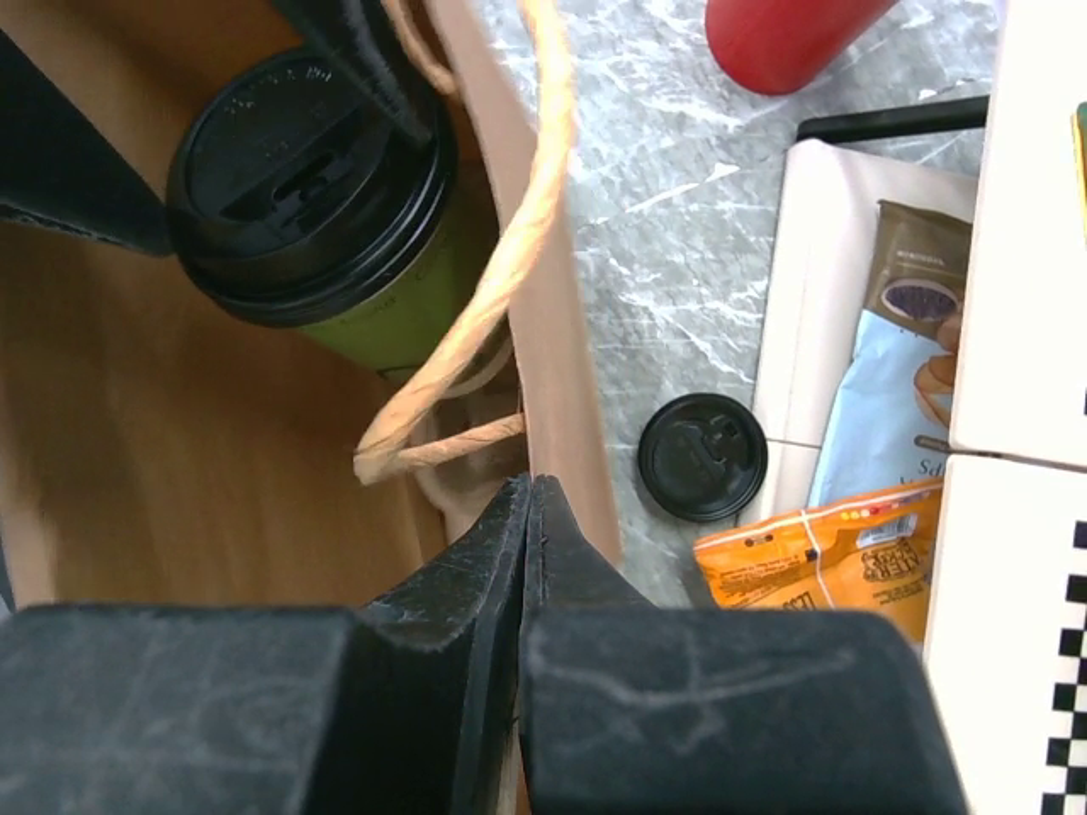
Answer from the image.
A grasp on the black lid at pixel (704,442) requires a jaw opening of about 91mm.
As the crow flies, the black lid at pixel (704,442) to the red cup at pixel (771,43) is 286mm.
